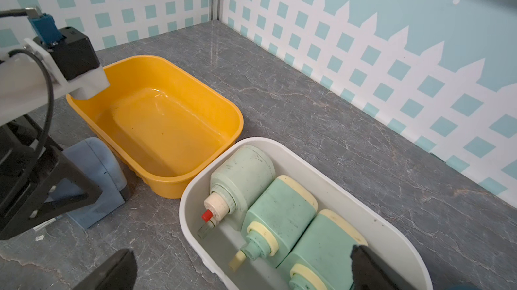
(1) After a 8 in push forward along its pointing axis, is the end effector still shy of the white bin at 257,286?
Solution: no
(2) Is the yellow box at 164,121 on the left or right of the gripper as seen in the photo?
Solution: Left for the yellow box at 164,121.
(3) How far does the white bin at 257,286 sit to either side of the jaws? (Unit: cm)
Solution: Something like 1.7 cm to the right.
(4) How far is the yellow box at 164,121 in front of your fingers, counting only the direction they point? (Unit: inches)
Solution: 11.4 in along the approach axis.
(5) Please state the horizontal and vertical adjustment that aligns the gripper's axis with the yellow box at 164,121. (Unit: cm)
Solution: Shift 13.6 cm to the left and 5.4 cm down.
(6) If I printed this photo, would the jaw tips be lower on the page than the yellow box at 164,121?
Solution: Yes.
